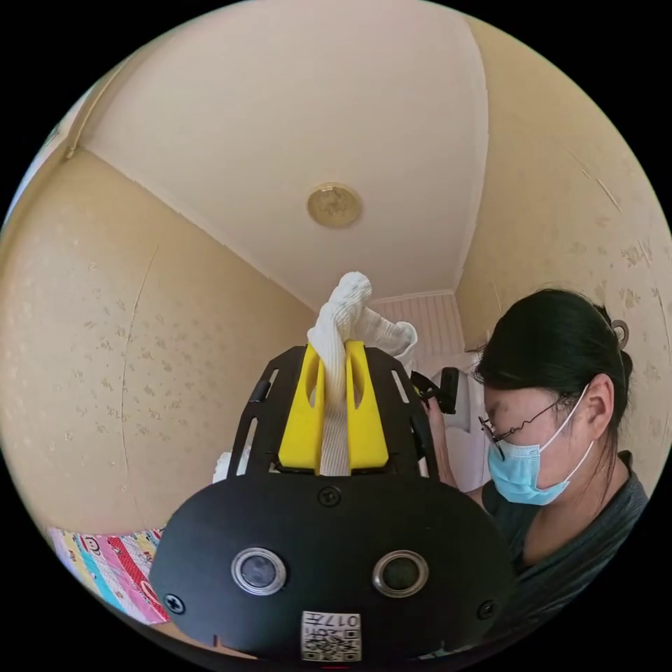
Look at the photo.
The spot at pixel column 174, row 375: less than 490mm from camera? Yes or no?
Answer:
No
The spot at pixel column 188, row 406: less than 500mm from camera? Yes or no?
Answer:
No
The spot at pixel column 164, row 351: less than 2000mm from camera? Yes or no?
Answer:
Yes
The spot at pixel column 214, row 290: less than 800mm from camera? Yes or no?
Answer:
No
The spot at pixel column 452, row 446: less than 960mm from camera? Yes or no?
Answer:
No
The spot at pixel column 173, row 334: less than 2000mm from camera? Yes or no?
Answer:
Yes
